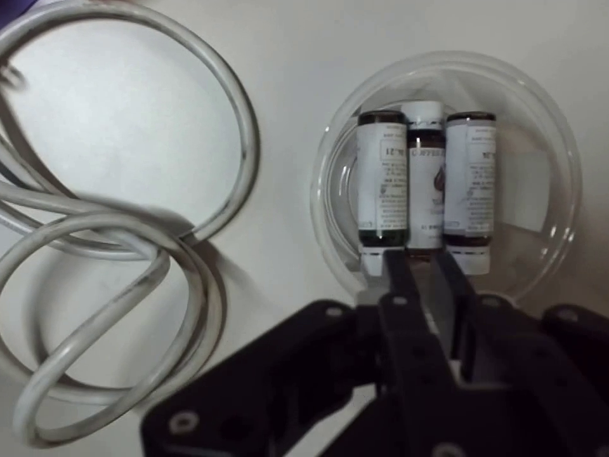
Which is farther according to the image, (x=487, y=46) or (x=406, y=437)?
(x=487, y=46)

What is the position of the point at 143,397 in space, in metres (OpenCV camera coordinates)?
(-0.089, 0.094, 0.265)

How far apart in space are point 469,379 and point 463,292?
24 mm

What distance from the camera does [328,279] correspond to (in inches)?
10.70

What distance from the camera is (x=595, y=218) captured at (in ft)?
0.885

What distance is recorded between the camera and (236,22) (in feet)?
0.831

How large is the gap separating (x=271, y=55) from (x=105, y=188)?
116 millimetres

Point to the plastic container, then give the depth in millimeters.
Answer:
[570, 165], 265 millimeters

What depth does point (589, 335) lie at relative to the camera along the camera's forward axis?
4.24 inches

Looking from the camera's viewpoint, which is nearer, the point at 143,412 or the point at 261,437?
the point at 261,437

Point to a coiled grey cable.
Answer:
(207, 278)

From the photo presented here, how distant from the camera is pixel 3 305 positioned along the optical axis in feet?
0.888

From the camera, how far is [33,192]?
238 millimetres

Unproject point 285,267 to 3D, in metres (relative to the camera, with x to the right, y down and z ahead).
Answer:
(-0.011, 0.023, 0.270)

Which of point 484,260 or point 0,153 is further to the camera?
point 0,153

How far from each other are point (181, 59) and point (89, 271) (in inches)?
5.02

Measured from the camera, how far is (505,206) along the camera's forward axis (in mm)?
270

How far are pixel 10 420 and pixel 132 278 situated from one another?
4.36 inches

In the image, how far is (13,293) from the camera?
10.63 inches
